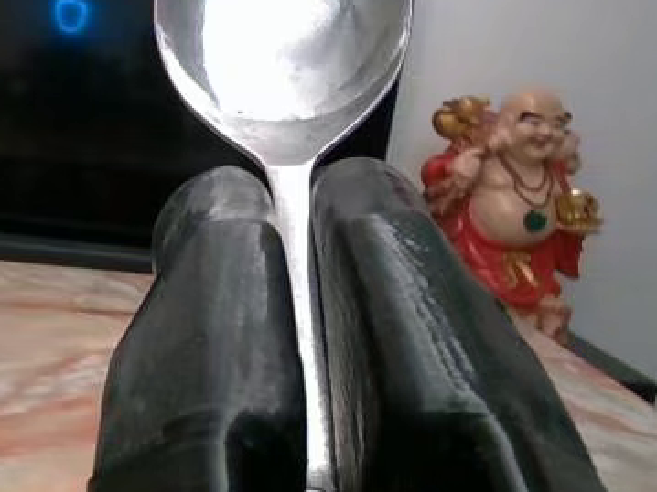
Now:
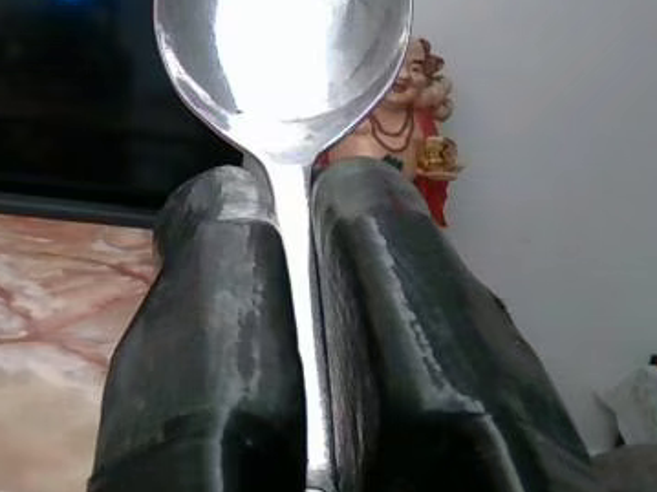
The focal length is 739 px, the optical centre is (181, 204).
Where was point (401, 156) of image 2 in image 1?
[543, 211]
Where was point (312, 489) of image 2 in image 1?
on the gripper
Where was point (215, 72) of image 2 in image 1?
moved
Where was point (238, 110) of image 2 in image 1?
moved
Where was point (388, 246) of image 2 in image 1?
on the gripper
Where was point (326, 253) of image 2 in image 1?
on the gripper
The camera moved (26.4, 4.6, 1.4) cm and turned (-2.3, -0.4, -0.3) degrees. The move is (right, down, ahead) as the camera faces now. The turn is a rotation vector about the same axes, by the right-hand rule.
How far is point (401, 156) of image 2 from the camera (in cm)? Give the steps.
Match in image 1: (543, 211)
Lens distortion: small
Without the rotation = (543, 211) rotated by (2.3, 0.4, 0.3) degrees = (550, 183)
Shift in x = 550 - 401 = 149 px
Pixels from centre = 550 - 181 = 369 px
Depth = (focal length * move right - pixels from centre * move ahead) / shift = (739 * 26.4 - 369 * 1.4) / 149 = (19509.6 - 516.6) / 149 = 18993 / 149 = 127.5 cm
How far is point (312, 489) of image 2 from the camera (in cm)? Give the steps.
Match in image 1: it moves with the camera, so can't triangulate
Estimated depth ~ 7.7 cm
